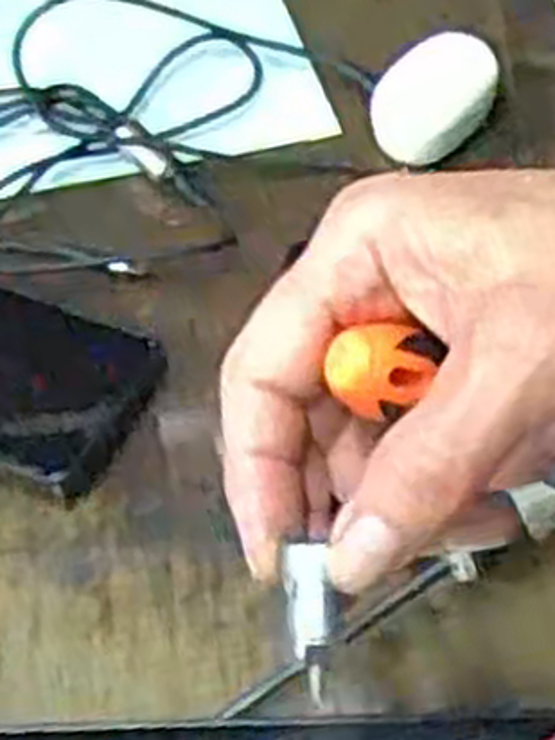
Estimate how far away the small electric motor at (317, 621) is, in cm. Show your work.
Opposite edges: (296, 538), (319, 706)
Real size ≈ 3.6 cm
Apparent size = √((319 - 296)² + (706 - 538)²) = 170 px
Focal length ≈ 1370 px
Distance = focal length · real size / apparent size = 1370 · 3.6 / 170 = 29.0 cm
